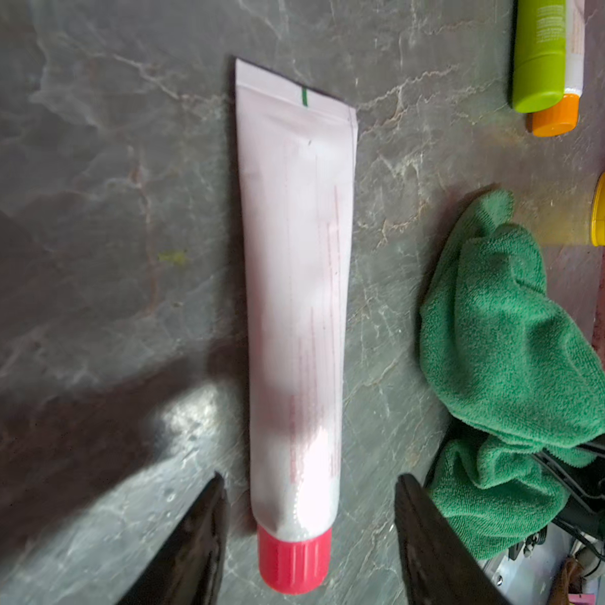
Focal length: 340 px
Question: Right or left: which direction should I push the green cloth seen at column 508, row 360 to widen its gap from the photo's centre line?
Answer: right

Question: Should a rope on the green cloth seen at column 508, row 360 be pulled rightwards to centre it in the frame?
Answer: no

